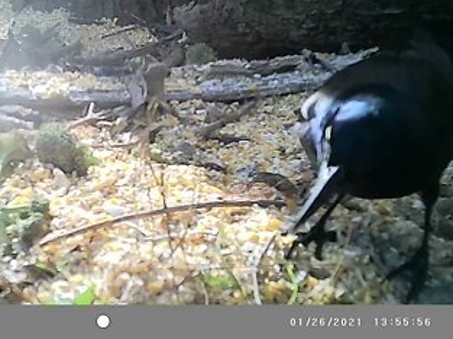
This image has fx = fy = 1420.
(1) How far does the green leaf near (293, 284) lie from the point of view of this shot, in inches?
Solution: 41.0
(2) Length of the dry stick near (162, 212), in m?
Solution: 0.188
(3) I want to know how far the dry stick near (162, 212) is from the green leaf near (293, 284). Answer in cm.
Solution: 11.0
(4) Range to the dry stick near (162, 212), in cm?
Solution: 106.3
